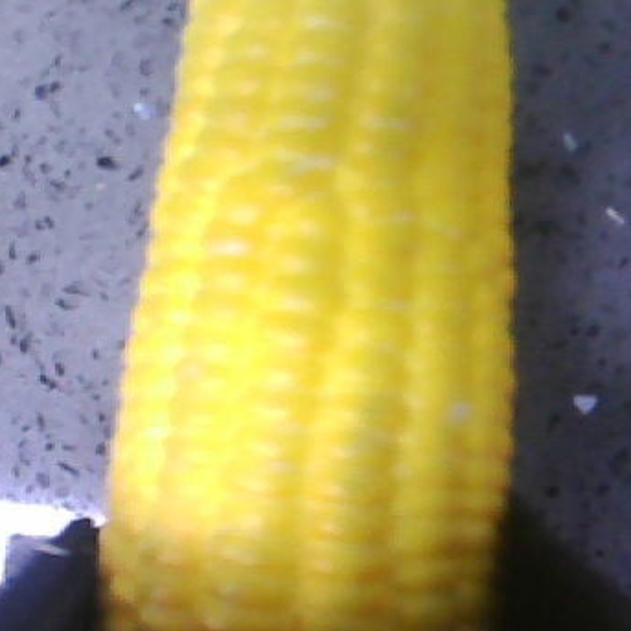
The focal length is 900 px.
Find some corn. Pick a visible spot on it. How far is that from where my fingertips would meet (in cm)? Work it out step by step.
Where the fingertips would meet: pixel (302, 580), depth ≈ 11.7 cm
Corn: pixel (308, 477), depth ≈ 8.7 cm
Ahead = object depth - fingertip depth = 8.7 - 11.7 = -3.0 cm
Right of the fingertips ≈ 0.0 cm
Down from the fingertips ≈ -1.8 cm
Distance = sqrt(ahead^2 + right^2 + down^2) = sqrt((-3.0)^2 + 0.0^2 + (-1.8)^2) = 3.5 cm
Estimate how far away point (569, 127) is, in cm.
13.2
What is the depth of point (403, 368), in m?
0.090
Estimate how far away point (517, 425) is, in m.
0.131
